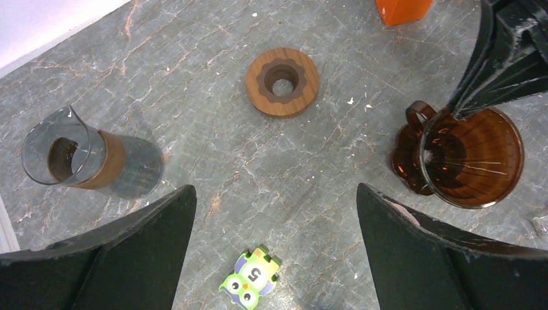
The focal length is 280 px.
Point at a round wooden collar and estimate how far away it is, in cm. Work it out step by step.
Location: (282, 62)
Edge pixels: (245, 82), (318, 82)
Size in pixels = 318 - 245 = 73 px
Actual size ≈ 9.9 cm
Distance from the camera = focal length * actual size / size in pixels = 280 * 9.9 / 73 = 38.0 cm
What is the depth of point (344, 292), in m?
0.337
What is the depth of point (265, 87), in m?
0.374
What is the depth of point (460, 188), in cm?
29.0
